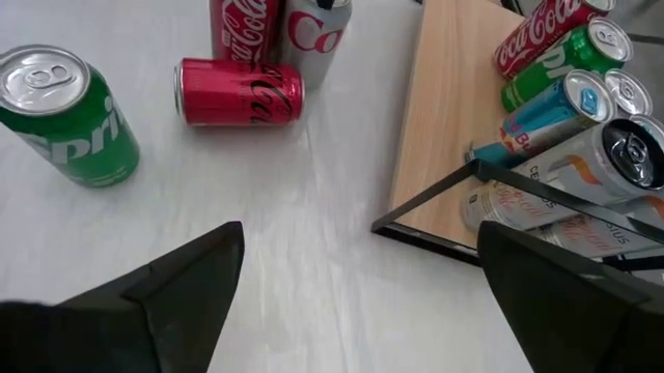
Would moving the gripper 10 centimetres in its pointing direction leave it still before the silver can at [314, 24]? Yes
How far forward is the green can at [60, 112], measured from the fingertips along where the gripper points? (in cm) Round it. Say it as you would aloud. Twelve centimetres
relative position of the red Coca-Cola can at [231, 93] wrt fingertips in gripper coords
(in cm) Round it. Say it as you would aloud. Ten centimetres to the left; three centimetres up; twenty-four centimetres forward
